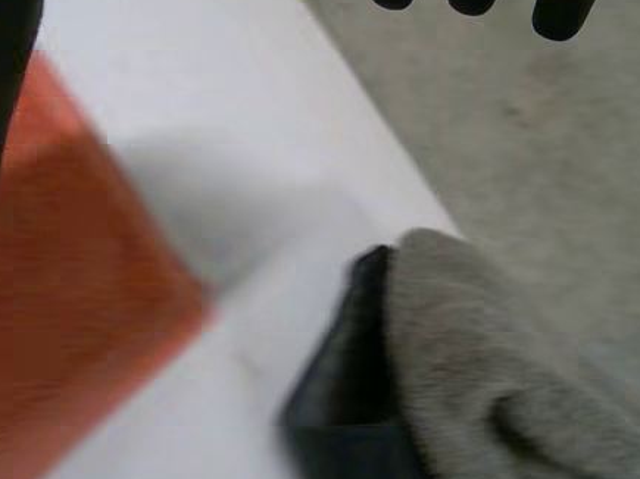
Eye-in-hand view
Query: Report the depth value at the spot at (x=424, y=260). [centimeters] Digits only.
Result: 32.7
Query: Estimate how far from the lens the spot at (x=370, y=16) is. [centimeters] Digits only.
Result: 57.9
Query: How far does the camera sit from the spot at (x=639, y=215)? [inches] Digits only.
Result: 22.1
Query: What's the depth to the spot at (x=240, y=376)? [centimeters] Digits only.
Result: 26.1
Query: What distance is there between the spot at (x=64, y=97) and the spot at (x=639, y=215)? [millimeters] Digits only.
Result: 520
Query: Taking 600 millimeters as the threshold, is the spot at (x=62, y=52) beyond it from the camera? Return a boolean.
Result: false
